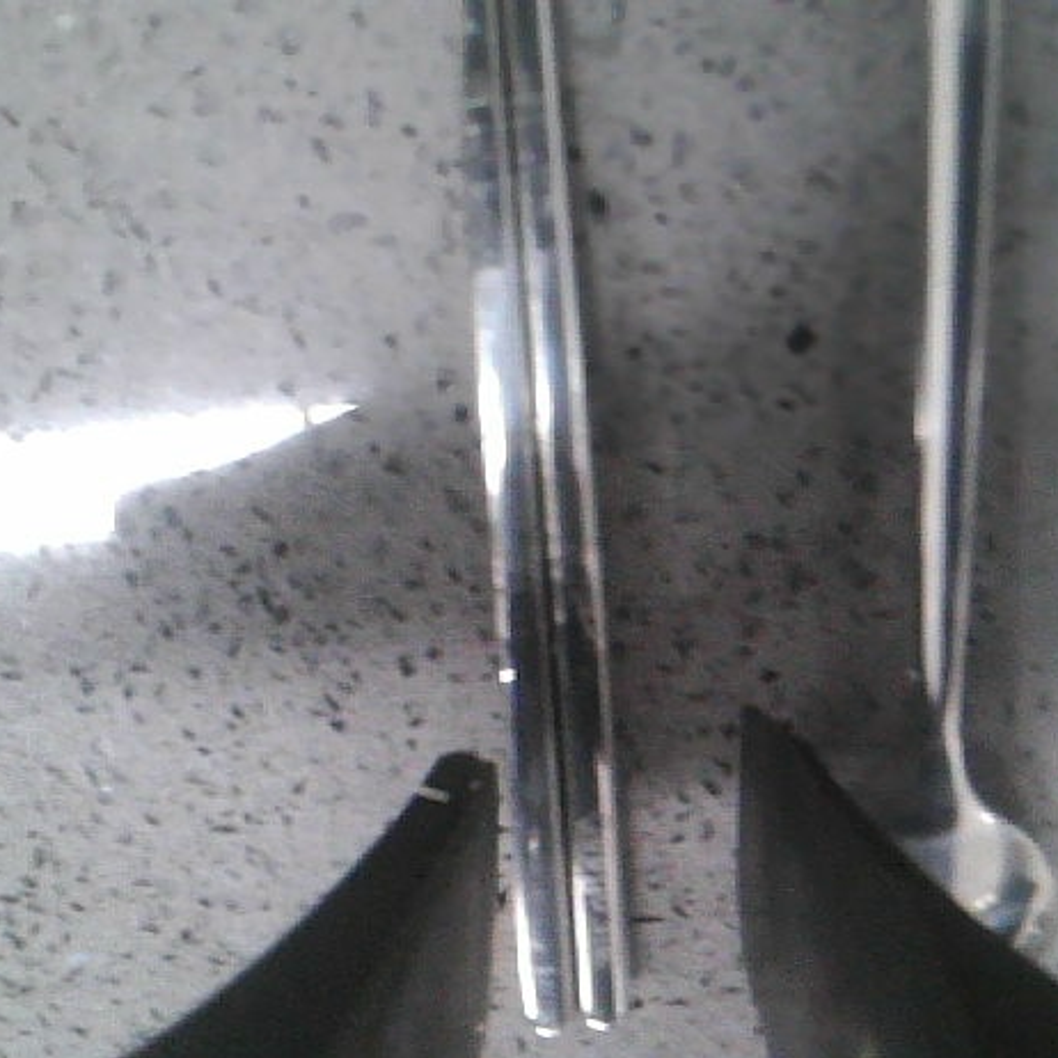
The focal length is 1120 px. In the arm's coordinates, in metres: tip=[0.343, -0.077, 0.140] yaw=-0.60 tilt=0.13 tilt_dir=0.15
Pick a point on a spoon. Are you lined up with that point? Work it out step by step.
Spoon: at (981, 857)
Going straight down, the gripper lands at: (611, 727)
Gap right in the picture ≈ 0.049 m
Gap up in the picture ≈ -0.024 m
Picture right, in the arm's axes = (cos(yaw), sin(yaw)) = (cos(-0.60), sin(-0.60)) = (0.825, -0.565)
Picture up, in the arm's axes = (-sin(yaw), cos(yaw)) = (0.565, 0.825)
Move = gap right × picture right + gap up × picture up = 0.049 × (0.825, -0.565) + (-0.024) × (0.565, 0.825) = (0.027, -0.047) m
Target = tip + move = (0.343, -0.077) + (0.027, -0.047) = (0.370, -0.124) m
Length of the move = √(0.027² + (-0.047)²) = 0.054 m
Lined up (within 0.02 m)? 0.054 ≥ 0.02, so no
